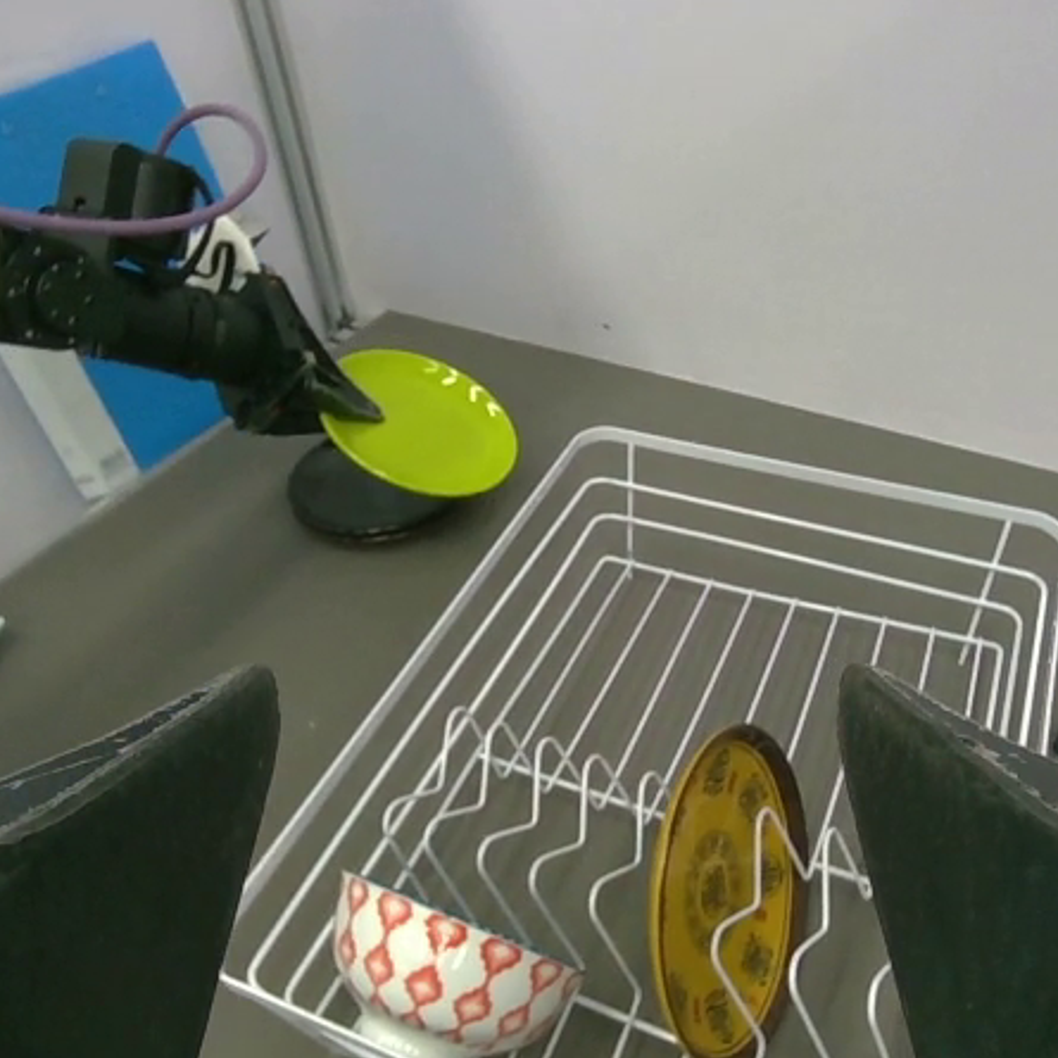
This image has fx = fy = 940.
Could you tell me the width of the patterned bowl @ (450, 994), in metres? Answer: 0.093 m
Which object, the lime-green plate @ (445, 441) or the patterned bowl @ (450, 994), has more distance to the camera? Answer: Looks like the lime-green plate.
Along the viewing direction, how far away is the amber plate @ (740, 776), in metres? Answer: Close to 0.437 m.
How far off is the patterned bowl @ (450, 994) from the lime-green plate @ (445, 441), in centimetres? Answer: About 44.3 cm, straight-line.
